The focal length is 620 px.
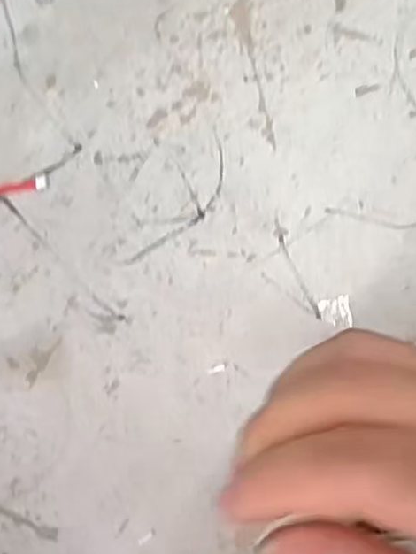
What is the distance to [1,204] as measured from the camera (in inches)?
10.85

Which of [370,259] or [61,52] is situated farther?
[61,52]

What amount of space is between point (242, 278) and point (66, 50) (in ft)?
0.425

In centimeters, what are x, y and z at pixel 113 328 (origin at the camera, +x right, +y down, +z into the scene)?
(-4.0, 2.2, 26.0)

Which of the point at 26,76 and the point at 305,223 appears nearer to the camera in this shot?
the point at 305,223

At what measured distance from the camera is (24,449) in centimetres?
26.2

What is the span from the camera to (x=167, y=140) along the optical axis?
267 millimetres

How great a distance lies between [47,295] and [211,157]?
91mm

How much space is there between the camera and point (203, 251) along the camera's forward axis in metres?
0.259

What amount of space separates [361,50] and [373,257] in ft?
0.281

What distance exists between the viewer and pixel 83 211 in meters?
0.269

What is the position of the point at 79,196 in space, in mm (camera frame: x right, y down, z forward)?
(-56, -35, 270)

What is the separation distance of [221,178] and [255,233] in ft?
0.090

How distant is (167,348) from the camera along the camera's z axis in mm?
256

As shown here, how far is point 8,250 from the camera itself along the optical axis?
27.2 centimetres

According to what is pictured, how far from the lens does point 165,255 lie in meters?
0.261

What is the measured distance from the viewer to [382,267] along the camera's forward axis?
0.807ft

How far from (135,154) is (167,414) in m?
0.111

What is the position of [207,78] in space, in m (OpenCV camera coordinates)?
(0.000, -0.084, 0.266)

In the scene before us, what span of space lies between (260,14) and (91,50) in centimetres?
7.5

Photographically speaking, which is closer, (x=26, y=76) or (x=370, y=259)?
(x=370, y=259)
